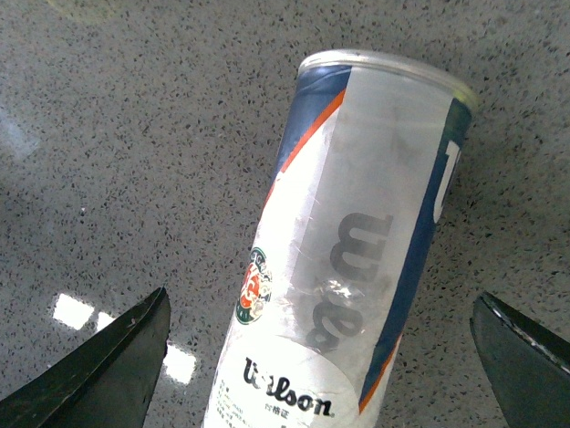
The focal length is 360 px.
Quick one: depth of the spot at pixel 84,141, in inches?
9.7 inches
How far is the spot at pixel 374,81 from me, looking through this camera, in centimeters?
11.7 centimeters
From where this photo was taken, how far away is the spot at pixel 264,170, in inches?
8.3 inches
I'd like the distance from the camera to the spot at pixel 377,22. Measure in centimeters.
19.6 centimeters
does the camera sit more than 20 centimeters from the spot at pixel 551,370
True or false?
false
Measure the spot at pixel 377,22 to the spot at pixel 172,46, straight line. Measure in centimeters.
12.6 centimeters
